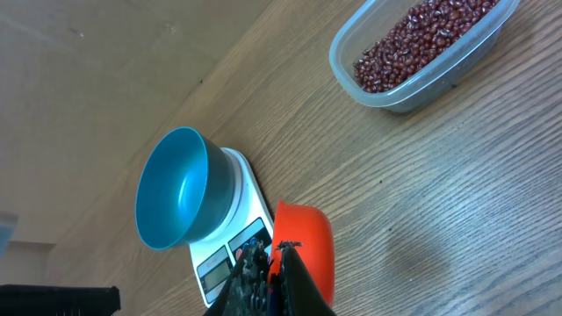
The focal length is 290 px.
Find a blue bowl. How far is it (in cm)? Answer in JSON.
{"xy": [186, 183], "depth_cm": 45.9}
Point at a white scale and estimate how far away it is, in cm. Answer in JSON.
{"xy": [244, 228], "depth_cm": 38.4}
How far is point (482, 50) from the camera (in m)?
0.26
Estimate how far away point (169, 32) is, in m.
0.52
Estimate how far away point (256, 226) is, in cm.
37.4
